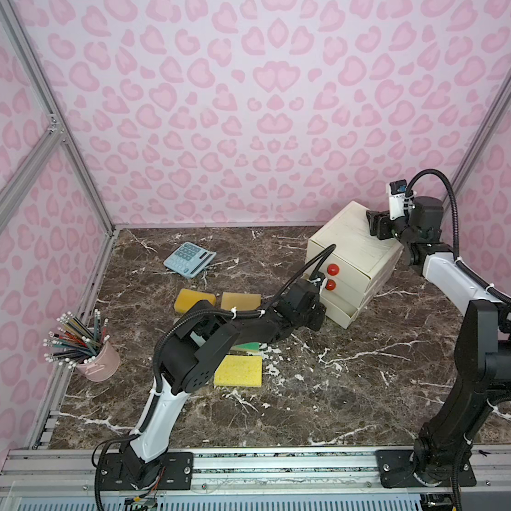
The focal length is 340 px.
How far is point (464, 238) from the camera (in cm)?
112.6
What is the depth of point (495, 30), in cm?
80.7
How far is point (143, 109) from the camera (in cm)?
95.1
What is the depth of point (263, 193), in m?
1.17
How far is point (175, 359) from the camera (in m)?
0.55
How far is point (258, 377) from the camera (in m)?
0.87
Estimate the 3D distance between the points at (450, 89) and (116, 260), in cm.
110.7
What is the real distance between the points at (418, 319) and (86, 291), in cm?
103.0
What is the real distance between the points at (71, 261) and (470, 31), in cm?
123.0
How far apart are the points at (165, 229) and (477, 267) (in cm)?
103.9
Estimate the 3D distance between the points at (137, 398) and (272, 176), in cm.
75.7
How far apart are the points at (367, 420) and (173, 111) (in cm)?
94.9
